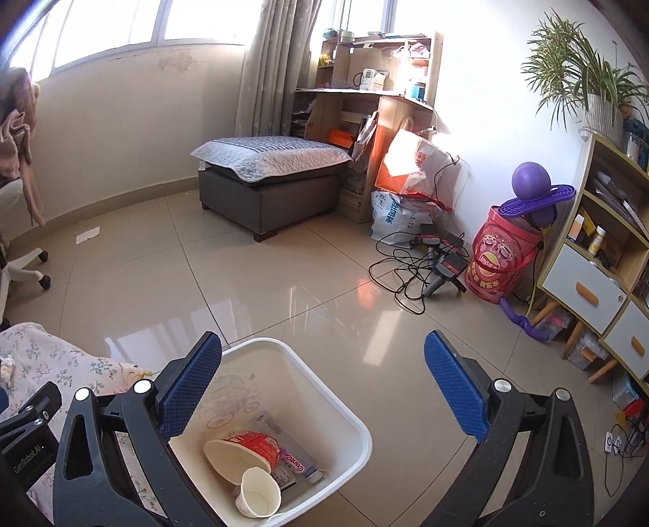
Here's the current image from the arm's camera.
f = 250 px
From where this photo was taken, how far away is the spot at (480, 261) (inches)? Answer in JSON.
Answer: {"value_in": 34.4}
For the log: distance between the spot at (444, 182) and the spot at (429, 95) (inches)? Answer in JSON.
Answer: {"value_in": 19.4}
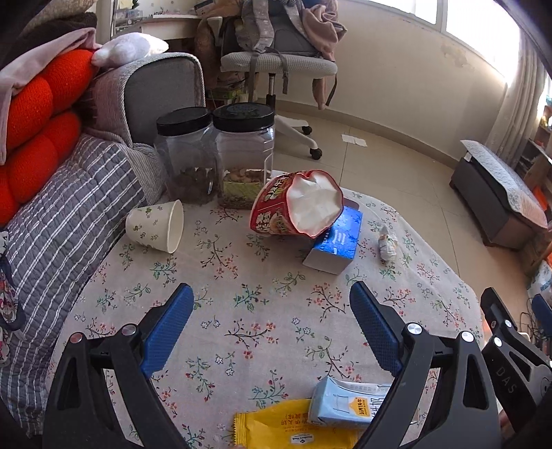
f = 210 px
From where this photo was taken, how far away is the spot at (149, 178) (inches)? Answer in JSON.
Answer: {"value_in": 12.8}
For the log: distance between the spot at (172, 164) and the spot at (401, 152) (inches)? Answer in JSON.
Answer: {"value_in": 58.5}
